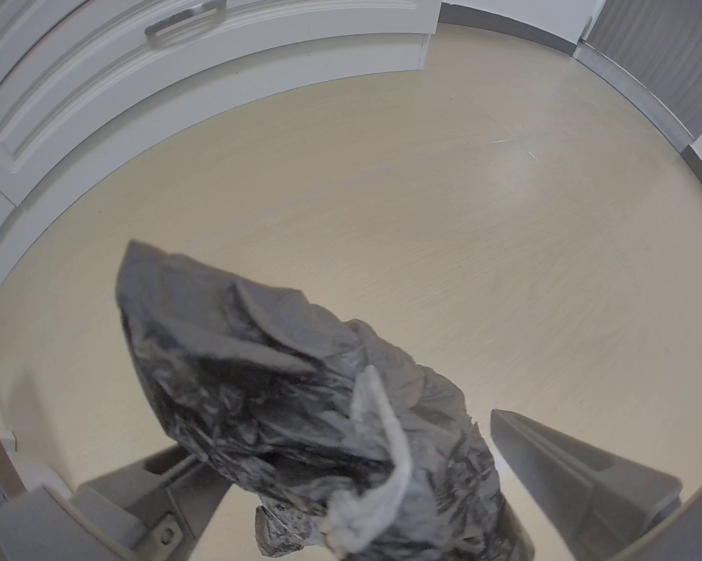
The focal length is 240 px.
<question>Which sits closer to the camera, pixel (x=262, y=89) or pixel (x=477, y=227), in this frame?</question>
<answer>Pixel (x=477, y=227)</answer>
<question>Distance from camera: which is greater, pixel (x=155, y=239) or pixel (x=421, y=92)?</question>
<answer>Pixel (x=421, y=92)</answer>
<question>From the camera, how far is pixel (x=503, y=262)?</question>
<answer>0.220 metres</answer>
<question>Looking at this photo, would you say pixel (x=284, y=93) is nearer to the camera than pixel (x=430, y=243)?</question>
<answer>No</answer>
